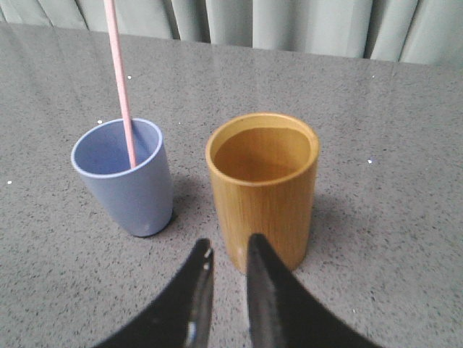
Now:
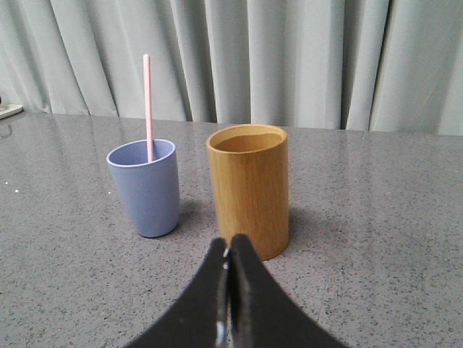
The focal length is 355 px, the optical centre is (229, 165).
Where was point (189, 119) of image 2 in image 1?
[176, 37]
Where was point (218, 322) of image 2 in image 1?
on the gripper
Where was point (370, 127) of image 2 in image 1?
[402, 56]
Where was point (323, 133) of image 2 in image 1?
[344, 65]
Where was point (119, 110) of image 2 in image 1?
[87, 21]
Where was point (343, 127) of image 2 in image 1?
[368, 55]
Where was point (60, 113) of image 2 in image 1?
[16, 22]
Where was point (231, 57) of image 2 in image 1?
out of view
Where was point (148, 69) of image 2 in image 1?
[115, 19]
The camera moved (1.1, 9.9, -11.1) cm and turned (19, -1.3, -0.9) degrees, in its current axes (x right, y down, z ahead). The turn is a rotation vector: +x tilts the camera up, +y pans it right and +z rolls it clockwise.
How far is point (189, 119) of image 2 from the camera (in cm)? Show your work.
In image 1: (176, 37)
Lens distortion: small
Corrected for the turn = (176, 37) rotated by (-19, 1.3, 0.9) degrees = (188, 159)
Disparity in y = 159 - 119 = 40 px
Pixels from centre = 159 - 165 = -6 px
Depth = (focal length · move down - pixels from centre · move ahead) / disparity = (355 · 9.9 - (-6) · (-11.1)) / 40 = (3514.5 - 66.6) / 40 = 3447.9 / 40 = 86.2 cm
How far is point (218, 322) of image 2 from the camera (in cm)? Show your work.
In image 1: it moves with the camera, so can't triangulate
Estimated depth ≈ 6.8 cm
